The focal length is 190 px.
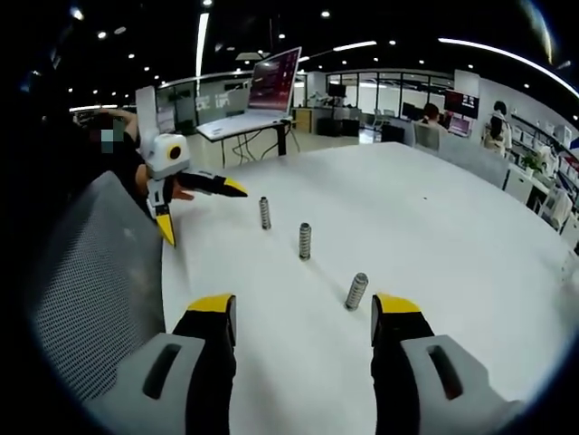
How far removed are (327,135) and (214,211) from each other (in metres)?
4.969

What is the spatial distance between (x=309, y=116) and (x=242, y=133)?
15.875ft

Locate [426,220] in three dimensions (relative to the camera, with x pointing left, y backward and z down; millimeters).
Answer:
(-280, -348, 17)

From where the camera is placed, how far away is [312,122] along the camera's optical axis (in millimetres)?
4713

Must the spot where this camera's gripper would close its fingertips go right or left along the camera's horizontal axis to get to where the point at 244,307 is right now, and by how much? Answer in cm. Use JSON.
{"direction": "left", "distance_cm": 6.7}

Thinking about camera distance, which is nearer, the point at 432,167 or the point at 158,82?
the point at 432,167

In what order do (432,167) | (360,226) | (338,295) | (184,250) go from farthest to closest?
1. (432,167)
2. (360,226)
3. (184,250)
4. (338,295)

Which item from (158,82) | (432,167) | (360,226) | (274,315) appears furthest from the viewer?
(158,82)

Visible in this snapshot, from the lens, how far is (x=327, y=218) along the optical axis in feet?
1.182

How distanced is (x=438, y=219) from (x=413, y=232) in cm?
10.4

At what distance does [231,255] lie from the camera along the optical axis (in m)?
0.281

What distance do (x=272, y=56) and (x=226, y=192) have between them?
602 millimetres

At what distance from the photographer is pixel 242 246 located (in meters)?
0.296

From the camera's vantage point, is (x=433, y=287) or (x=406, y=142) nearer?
(x=433, y=287)

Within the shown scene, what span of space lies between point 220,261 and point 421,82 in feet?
20.067

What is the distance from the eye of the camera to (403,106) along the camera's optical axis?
4.143 meters

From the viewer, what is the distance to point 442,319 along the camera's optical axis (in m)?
0.164

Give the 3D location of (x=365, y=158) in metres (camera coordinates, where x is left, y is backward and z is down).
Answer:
(-0.272, -0.717, -0.221)

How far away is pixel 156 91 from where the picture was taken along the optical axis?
11.688 ft

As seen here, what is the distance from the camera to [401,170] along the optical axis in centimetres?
60.7

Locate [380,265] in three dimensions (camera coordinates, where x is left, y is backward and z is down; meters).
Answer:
(-0.123, -0.257, 0.077)

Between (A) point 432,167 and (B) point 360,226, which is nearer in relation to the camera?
(B) point 360,226

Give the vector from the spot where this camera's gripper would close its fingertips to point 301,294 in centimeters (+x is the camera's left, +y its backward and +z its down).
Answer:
(-0.1, -9.7, 3.9)

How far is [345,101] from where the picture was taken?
5.104 meters

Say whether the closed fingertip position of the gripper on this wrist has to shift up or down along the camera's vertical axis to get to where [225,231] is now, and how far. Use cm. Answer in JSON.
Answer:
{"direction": "up", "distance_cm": 2.8}

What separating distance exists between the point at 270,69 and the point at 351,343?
0.810 m

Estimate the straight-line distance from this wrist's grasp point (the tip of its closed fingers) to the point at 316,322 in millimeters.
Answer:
90
